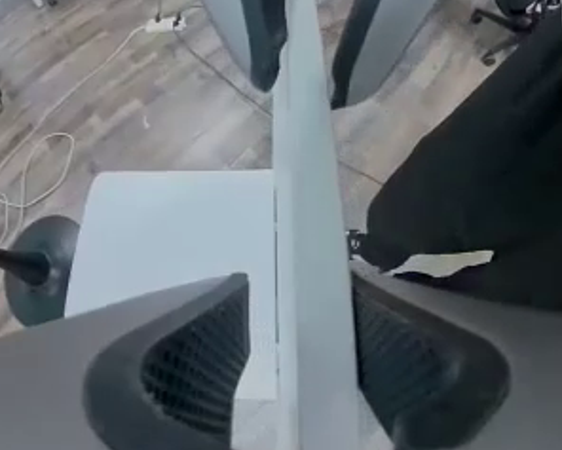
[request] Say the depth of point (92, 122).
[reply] The camera is 1085 millimetres from point (92, 122).
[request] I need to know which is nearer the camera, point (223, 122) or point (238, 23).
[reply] Closer: point (238, 23)
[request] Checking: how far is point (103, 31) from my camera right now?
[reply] The depth is 1246 millimetres.
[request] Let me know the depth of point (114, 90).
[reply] That's 1123 millimetres.
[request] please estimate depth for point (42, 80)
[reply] 1177 millimetres or so.
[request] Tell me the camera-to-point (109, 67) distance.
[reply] Estimated at 1162 millimetres.
